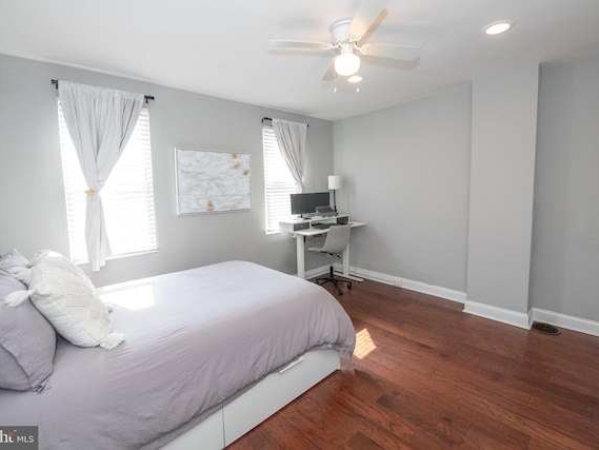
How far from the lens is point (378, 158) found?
430cm

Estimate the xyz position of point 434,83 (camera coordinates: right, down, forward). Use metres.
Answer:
(1.50, -1.57, 3.22)

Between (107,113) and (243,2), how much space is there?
1.76 metres

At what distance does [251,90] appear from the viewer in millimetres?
3277

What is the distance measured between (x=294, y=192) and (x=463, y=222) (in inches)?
91.6

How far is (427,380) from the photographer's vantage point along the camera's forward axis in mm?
2172

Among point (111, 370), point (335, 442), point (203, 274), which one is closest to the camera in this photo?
point (111, 370)

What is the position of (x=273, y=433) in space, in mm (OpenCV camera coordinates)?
(-156, 1248, 1747)

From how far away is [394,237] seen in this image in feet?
13.9

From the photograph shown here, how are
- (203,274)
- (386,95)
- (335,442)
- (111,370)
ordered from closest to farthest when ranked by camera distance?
(111,370), (335,442), (203,274), (386,95)

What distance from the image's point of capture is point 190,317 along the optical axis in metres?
1.75

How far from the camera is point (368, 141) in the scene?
4.39m

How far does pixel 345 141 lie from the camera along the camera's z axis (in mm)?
4719

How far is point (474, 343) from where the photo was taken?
268 cm

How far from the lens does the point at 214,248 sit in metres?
3.60

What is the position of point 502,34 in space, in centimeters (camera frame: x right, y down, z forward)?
(154, -144, 219)

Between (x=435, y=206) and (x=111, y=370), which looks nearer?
(x=111, y=370)

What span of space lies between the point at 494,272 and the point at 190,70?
368 cm

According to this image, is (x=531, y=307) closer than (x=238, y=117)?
Yes

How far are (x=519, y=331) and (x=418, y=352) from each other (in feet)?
3.83

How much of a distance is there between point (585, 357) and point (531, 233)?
1.11m

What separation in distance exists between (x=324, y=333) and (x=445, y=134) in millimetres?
2910

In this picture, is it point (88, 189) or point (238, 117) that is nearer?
point (88, 189)
